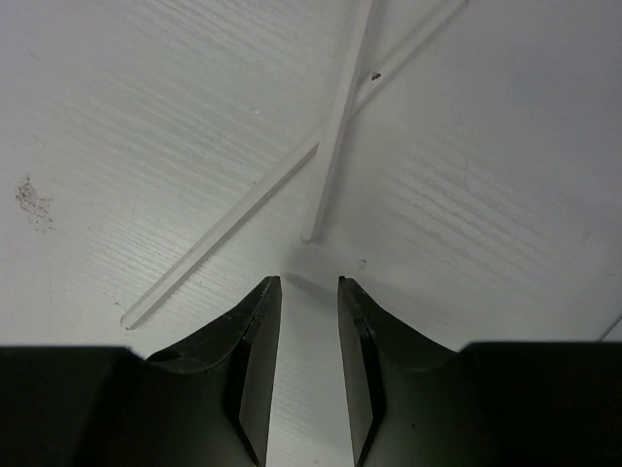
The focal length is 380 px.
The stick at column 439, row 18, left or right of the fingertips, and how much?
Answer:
Right 44 mm
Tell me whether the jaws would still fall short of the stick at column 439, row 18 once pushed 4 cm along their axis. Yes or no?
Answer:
Yes
